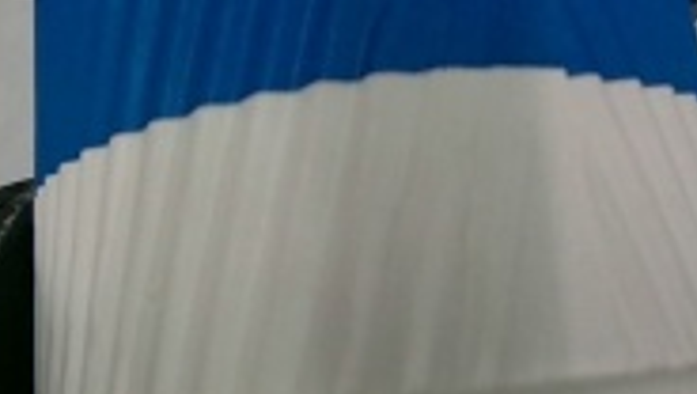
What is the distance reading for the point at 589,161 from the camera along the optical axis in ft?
0.212

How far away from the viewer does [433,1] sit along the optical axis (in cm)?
6.3

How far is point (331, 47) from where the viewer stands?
0.063 meters

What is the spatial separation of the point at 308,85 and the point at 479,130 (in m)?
0.013

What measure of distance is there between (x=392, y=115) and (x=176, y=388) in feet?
0.089

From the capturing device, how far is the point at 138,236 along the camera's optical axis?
0.217 feet

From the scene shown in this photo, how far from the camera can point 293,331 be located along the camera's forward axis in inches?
2.40

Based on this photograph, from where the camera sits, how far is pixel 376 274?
0.199 feet

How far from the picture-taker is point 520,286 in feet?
0.199

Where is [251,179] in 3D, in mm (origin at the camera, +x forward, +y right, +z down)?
(63, -7, -1)

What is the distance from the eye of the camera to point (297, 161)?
2.45 inches

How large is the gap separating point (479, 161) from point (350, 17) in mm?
14

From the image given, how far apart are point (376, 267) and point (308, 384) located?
1.0 cm

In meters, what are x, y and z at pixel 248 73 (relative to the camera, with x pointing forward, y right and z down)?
(0.063, -0.008, -0.009)

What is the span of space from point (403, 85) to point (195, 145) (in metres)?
0.017

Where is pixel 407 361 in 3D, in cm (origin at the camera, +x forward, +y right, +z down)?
(5.9, 0.4, 1.2)

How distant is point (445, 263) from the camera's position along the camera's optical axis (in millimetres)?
61

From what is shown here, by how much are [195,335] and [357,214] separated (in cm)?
1.6
